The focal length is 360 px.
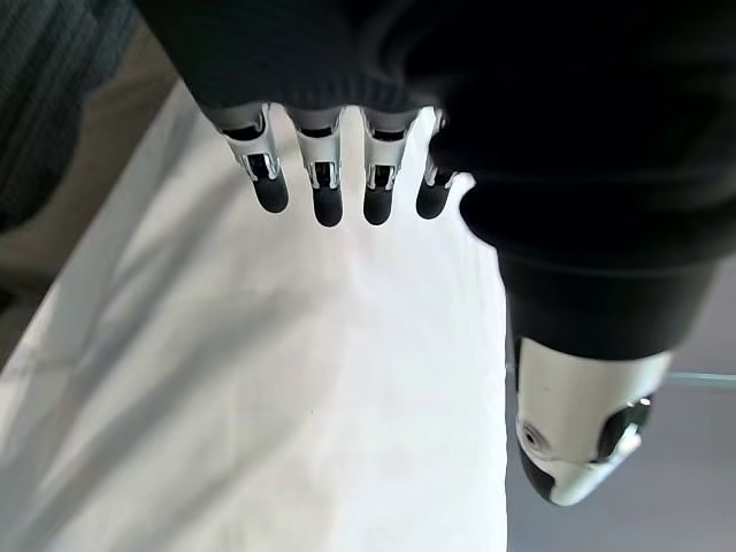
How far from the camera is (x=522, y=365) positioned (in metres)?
0.08

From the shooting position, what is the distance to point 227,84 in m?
0.07

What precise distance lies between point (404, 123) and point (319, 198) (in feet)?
0.26

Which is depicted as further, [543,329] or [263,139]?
[263,139]

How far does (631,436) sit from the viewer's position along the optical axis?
0.07 m

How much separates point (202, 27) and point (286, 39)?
0.01m

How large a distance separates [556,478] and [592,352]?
41 mm

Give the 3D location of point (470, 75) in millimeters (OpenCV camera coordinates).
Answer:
(15, -36, 58)

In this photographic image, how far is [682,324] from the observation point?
6.5 cm

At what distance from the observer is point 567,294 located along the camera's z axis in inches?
2.42

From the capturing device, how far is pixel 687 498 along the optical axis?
0.93 m

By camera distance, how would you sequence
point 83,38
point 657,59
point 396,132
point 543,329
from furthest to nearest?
point 83,38 > point 396,132 > point 543,329 > point 657,59

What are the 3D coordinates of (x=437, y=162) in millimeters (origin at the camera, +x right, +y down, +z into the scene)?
(12, -27, 73)

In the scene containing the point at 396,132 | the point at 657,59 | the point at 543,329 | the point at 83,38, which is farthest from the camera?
the point at 83,38

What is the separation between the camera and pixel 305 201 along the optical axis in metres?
0.26

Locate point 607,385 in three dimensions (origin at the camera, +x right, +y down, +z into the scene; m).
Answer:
(0.041, 0.016, 0.064)

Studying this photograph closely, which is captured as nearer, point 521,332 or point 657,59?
point 657,59

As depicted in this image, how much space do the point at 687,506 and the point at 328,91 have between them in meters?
1.31

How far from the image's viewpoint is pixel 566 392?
6.9 centimetres

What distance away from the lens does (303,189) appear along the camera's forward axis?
256 mm

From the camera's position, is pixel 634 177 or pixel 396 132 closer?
pixel 634 177

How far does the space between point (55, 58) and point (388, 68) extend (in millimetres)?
815

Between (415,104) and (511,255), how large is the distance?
4.0 centimetres
